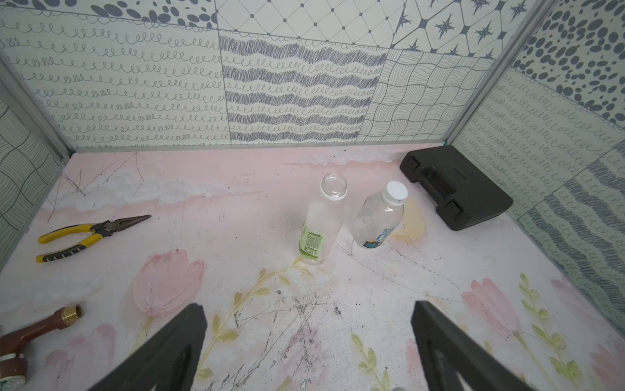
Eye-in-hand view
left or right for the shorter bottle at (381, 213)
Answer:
right
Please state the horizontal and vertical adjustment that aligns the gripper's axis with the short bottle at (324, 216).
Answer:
right 1.0 in; down 3.8 in
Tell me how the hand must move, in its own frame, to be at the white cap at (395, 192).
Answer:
right 5.9 in; down 3.4 in; forward 10.8 in
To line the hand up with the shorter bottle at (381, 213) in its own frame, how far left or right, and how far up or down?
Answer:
right 5.3 in; down 5.2 in
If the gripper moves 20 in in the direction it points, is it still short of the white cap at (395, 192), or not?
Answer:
no
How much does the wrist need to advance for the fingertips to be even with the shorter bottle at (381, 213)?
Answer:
11.1 in
